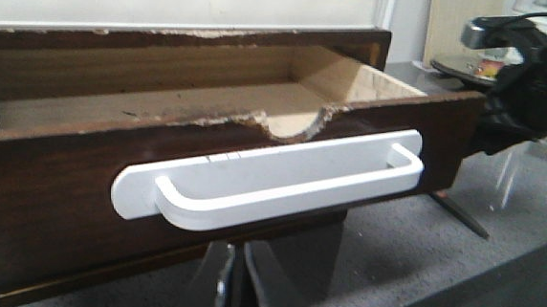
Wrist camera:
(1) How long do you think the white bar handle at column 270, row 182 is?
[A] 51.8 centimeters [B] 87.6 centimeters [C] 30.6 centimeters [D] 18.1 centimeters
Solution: D
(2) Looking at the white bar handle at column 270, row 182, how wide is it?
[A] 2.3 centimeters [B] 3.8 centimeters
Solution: B
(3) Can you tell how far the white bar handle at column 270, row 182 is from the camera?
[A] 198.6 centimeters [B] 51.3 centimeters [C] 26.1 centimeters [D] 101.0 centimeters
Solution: C
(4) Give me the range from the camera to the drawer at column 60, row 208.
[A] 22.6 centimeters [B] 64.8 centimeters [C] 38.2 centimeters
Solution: A
